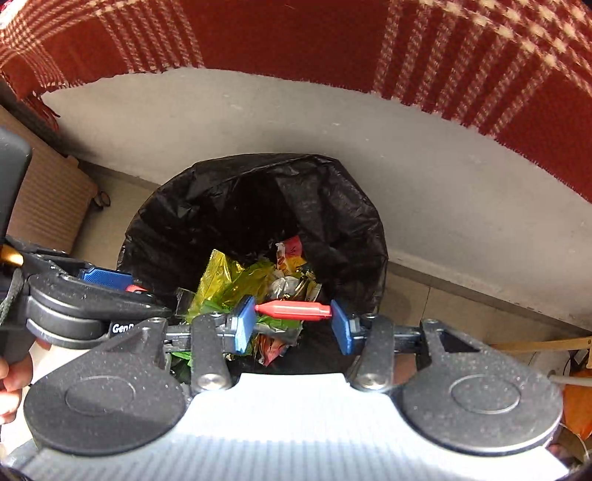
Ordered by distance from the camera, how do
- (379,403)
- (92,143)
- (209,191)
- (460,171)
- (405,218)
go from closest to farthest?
1. (379,403)
2. (460,171)
3. (209,191)
4. (405,218)
5. (92,143)

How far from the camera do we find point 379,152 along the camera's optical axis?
265mm

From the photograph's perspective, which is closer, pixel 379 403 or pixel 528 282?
pixel 379 403

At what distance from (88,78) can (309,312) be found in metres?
0.30

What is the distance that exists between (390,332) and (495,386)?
4.3 cm

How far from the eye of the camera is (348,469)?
0.03 m

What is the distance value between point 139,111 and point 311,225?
0.31m

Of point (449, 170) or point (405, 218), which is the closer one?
point (449, 170)

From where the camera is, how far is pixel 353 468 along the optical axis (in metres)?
0.03

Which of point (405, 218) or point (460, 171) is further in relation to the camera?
point (405, 218)

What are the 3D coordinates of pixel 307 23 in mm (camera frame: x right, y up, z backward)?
(7, 109, -111)

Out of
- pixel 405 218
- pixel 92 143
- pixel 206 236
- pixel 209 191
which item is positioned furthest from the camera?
pixel 92 143

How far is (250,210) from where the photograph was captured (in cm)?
35.2

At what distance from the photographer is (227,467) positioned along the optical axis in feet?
0.11

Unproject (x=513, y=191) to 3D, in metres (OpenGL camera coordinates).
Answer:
(0.231, 0.046, -0.218)

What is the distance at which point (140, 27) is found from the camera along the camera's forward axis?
13.1 cm

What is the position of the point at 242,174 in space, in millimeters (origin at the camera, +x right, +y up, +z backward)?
(-50, 62, -269)

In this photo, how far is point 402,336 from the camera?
0.09 metres

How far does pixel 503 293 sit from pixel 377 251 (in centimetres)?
46.8

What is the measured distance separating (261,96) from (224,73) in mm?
45

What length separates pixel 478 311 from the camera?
1.796 ft

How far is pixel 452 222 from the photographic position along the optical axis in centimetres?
32.7
